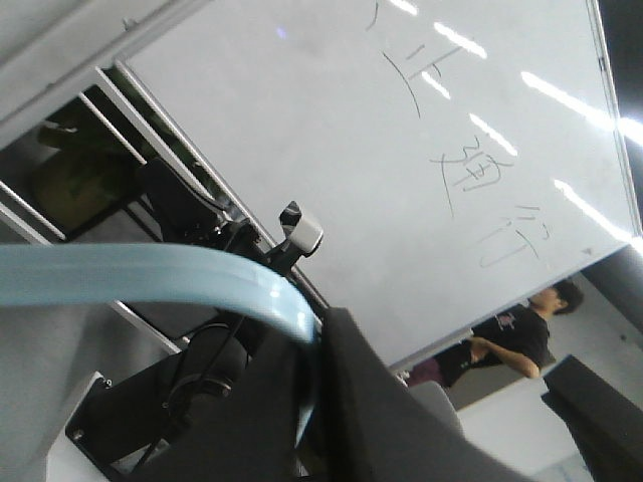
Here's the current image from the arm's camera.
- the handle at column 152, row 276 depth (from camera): 8.2 cm
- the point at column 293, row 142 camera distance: 109.5 cm
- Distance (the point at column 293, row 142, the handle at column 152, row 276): 102.8 cm
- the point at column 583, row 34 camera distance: 105.7 cm
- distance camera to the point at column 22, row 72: 108.5 cm
